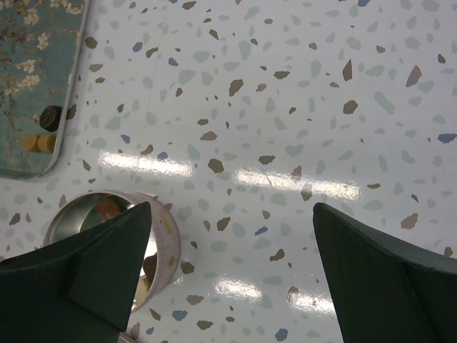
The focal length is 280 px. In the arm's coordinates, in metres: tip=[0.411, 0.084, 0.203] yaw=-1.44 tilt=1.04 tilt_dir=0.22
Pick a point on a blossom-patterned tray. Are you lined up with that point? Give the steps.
Blossom-patterned tray: at (40, 37)
Where the gripper would land, going straight down: (257, 215)
Error right in the picture ≈ -0.302 m
Error up in the picture ≈ 0.250 m
Picture right, in the arm's axes = (cos(yaw), sin(yaw)) = (cos(-1.44), sin(-1.44)) = (0.130, -0.991)
Picture up, in the arm's axes = (-sin(yaw), cos(yaw)) = (0.991, 0.130)
Move = error right × picture right + error up × picture up = -0.302 × (0.130, -0.991) + 0.250 × (0.991, 0.130) = (0.208, 0.332) m
New position = tip + move = (0.411, 0.084) + (0.208, 0.332) = (0.619, 0.416) m
Length of the move = √(0.208² + 0.332²) = 0.392 m
Lined up (within 0.02 m)? 0.392 ≥ 0.02, so no
